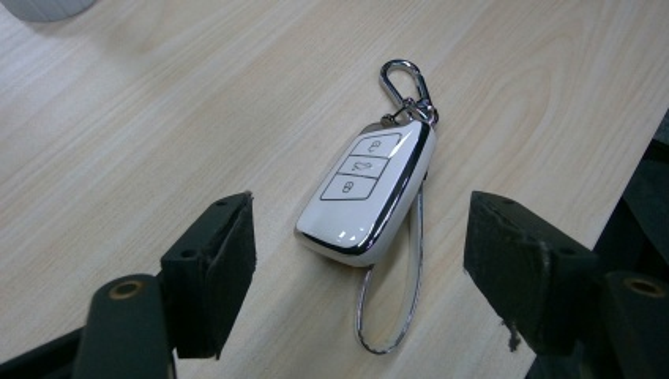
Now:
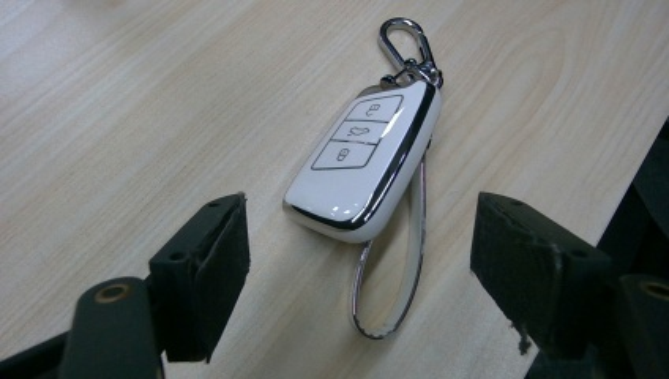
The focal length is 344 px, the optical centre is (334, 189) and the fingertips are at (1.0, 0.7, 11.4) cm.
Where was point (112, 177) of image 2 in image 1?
[142, 206]
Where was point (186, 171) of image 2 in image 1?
[208, 200]
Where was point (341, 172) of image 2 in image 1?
[347, 203]
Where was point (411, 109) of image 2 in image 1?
[408, 146]
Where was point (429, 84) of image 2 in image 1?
[425, 123]
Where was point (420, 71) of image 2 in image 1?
[417, 109]
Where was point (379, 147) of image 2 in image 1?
[380, 181]
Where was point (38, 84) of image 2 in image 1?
[78, 123]
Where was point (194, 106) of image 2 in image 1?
[215, 141]
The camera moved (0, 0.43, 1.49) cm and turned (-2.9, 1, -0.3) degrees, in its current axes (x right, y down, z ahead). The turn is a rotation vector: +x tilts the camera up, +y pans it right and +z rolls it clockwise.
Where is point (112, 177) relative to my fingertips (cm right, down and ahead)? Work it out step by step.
Same point in image 1: (142, 206)
Lens distortion: small
With the camera's turn undone = (142, 206) rotated by (2.9, -1, 0.3) degrees = (134, 188)
Shift in x = 134 - 112 = 22 px
Pixels from centre = 134 - 334 = -200 px
Depth = (focal length * move right - pixels from centre * move ahead) / shift = (344 * 0 - (-200) * 1.49) / 22 = (0 - (-298)) / 22 = 298 / 22 = 13.5 cm
Right of the camera = (x - centre x) * depth / focal length = (112 - 334) * 13.5 / 344 = -8.7 cm
Down from the camera = (y - centre y) * depth / focal length = (177 - 189) * 13.5 / 344 = -0.5 cm
Offset = (right, down, depth) - fingertips = (-8.7, -0.5, 13.5) - (1.0, 0.7, 11.4) = (-9.7, -1.2, 2.1) cm
Between the fingers? no
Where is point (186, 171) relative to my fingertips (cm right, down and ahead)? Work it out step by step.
Same point in image 1: (208, 200)
Lens distortion: small
With the camera's turn undone = (208, 200) rotated by (2.9, -1, 0.3) degrees = (201, 182)
Shift in x = 201 - 186 = 15 px
Pixels from centre = 201 - 334 = -133 px
Depth = (focal length * move right - pixels from centre * move ahead) / shift = (344 * 0 - (-133) * 1.49) / 15 = (0 - (-198.17)) / 15 = 198.17 / 15 = 13.2 cm
Right of the camera = (x - centre x) * depth / focal length = (186 - 334) * 13.2 / 344 = -5.7 cm
Down from the camera = (y - centre y) * depth / focal length = (171 - 189) * 13.2 / 344 = -0.7 cm
Offset = (right, down, depth) - fingertips = (-5.7, -0.7, 13.2) - (1.0, 0.7, 11.4) = (-6.7, -1.4, 1.8) cm
Between the fingers? no
